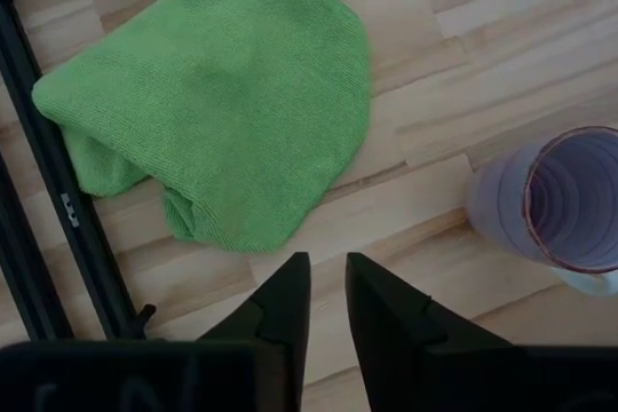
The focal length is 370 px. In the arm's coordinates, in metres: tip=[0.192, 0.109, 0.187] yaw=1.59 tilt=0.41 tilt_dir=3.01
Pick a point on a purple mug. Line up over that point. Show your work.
Purple mug: at (578, 199)
Where the gripper would land: (295, 246)
Error right in the picture ≈ 0.202 m
Error up in the picture ≈ 0.034 m
Picture right, in the arm's axes = (cos(yaw), sin(yaw)) = (cos(1.59), sin(1.59)) = (-0.019, 1.000)
Picture up, in the arm's axes = (-sin(yaw), cos(yaw)) = (-1.000, -0.019)
Move = error right · picture right + error up · picture up = 0.202 · (-0.019, 1.000) + 0.034 · (-1.000, -0.019) = (-0.038, 0.201) m
Goal = tip + move = (0.192, 0.109) + (-0.038, 0.201) = (0.154, 0.310) m
Length of the move = √((-0.038)² + 0.201²) = 0.205 m
Lined up to begin with (within 0.02 m)? 0.205 ≥ 0.02, so no
